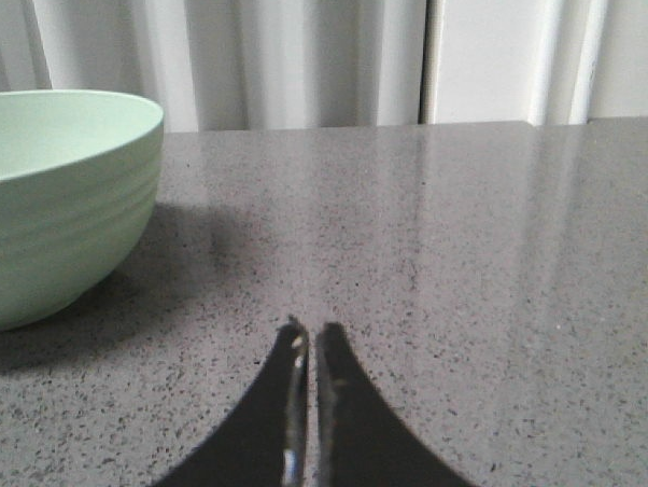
How far from the camera would you say the bowl near (70,200) is?

22.5 centimetres

Left or right of the gripper: the bowl near (70,200)?

Left

